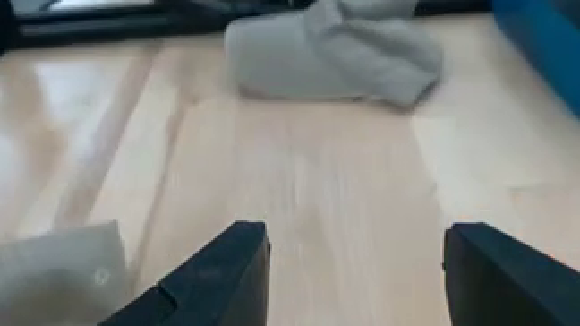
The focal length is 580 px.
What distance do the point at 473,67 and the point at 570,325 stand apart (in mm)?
497

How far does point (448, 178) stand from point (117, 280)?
22.5 cm

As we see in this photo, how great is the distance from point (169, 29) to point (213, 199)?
306 millimetres

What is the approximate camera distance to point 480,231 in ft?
0.321

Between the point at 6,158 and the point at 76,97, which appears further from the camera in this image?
the point at 76,97

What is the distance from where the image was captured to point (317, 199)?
1.282ft

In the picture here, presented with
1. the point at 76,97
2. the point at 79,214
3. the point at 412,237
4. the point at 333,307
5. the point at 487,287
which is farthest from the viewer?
the point at 76,97

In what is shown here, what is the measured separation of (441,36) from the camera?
59.0 cm

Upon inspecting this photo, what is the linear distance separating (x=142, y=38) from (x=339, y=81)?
264 millimetres

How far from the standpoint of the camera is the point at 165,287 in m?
0.076

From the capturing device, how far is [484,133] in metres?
0.441

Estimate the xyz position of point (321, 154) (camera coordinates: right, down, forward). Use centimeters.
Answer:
(2.4, -0.6, 43.4)

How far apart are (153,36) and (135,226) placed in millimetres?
325

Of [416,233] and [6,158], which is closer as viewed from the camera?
[416,233]

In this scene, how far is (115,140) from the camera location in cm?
47.4

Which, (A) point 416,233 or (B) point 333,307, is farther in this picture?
(A) point 416,233

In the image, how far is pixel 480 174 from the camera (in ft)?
1.311

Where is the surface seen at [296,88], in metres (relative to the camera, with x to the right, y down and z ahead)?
(0.006, -0.066, 0.508)

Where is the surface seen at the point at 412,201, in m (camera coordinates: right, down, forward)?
(0.081, 0.025, 0.382)

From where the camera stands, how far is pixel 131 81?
1.849ft

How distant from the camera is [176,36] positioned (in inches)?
25.39

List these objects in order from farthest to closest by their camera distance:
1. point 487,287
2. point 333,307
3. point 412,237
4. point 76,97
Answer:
point 76,97 → point 412,237 → point 333,307 → point 487,287

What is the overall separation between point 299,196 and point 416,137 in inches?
4.36
